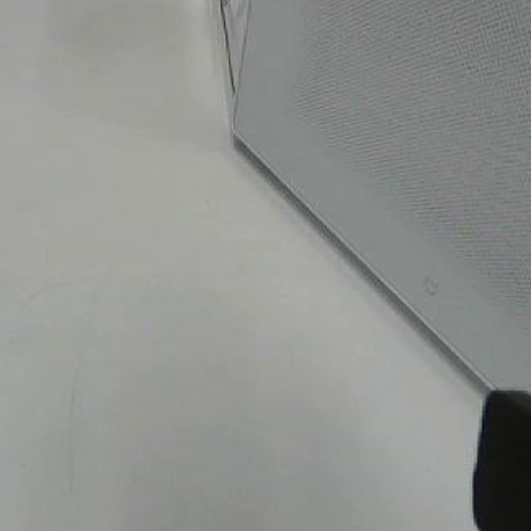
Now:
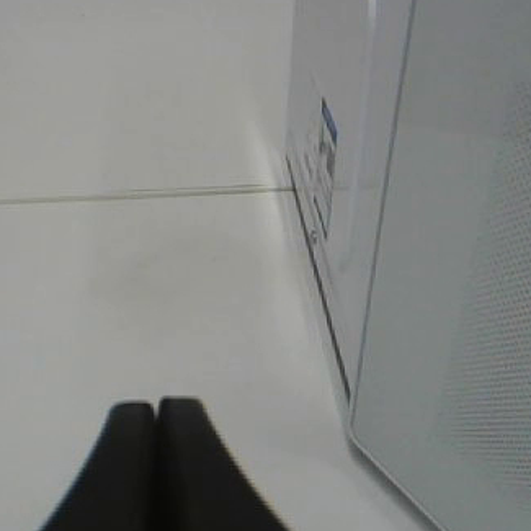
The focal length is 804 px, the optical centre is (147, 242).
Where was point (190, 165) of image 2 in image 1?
out of view
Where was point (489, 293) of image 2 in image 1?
[315, 7]
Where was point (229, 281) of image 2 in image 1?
[158, 34]
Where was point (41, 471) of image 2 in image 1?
[14, 150]
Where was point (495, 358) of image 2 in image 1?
[317, 53]
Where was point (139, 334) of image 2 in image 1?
[87, 67]
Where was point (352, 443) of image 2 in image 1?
[235, 138]
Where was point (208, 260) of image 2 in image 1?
[143, 18]
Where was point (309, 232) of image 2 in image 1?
out of view
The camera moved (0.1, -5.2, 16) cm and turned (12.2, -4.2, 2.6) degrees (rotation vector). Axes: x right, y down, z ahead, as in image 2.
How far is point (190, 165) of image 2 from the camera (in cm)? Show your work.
In image 1: out of view, so can't triangulate
Depth by eye: about 62.1 cm
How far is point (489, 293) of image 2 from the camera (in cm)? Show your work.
In image 1: (315, 7)
Lens distortion: small
Without the rotation = (315, 7) rotated by (-12.2, 4.2, -2.6) degrees = (363, 174)
Shift in x = 363 - 489 = -126 px
Pixels from centre = 363 - 147 = 216 px
Depth = (focal length * move right - pixels from centre * move ahead) / shift = (804 * 0.1 - 216 * 16) / (-126) = (80.4 - 3456) / (-126) = -3375.6 / (-126) = 26.8 cm
